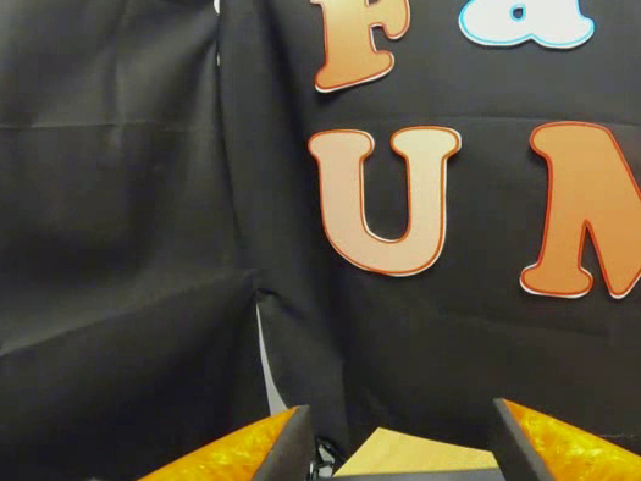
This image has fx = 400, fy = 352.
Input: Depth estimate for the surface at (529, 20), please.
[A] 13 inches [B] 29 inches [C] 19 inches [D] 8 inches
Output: C
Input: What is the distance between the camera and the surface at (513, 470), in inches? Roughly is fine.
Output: 4 inches
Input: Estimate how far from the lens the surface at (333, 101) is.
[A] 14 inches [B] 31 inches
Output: B
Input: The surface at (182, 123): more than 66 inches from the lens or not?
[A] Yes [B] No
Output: B
